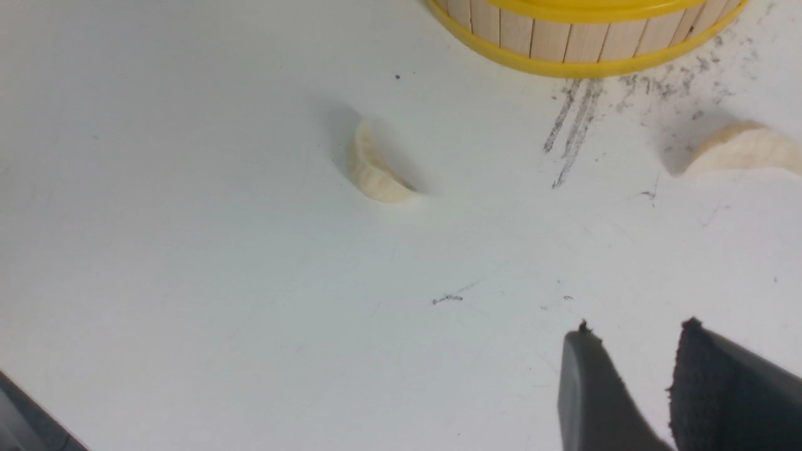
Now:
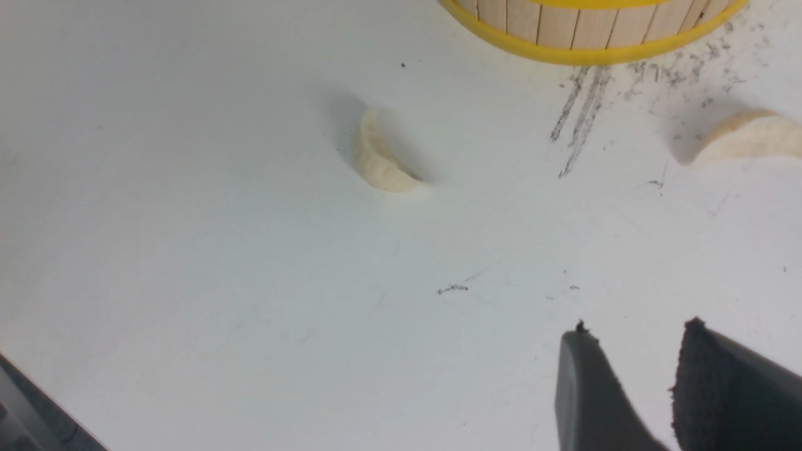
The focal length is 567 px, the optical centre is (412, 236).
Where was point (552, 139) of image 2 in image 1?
[546, 150]
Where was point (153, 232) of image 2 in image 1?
[147, 242]
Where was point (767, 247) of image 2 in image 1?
[757, 258]
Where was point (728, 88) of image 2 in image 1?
[718, 100]
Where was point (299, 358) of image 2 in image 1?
[293, 368]
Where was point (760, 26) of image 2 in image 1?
[749, 40]
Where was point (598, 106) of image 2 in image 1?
[590, 118]
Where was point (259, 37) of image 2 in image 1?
[254, 49]
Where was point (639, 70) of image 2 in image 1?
[631, 83]
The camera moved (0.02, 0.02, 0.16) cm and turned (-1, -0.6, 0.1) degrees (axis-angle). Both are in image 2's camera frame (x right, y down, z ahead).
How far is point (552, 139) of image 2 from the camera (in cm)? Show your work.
In image 1: (546, 150)
Lens distortion: small
With the camera's turn undone = (546, 150) rotated by (1, 0.6, -0.1) degrees = (553, 139)
Shift in x = 553 − 552 = 1 px, too small to triangulate
Depth ≈ 31.8 cm
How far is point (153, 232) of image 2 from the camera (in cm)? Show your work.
In image 1: (147, 242)
Lens distortion: small
With the camera's turn undone = (147, 242) rotated by (1, 0.6, -0.1) degrees = (154, 233)
Shift in x = 154 − 153 = 1 px, too small to triangulate
Depth ≈ 34.2 cm
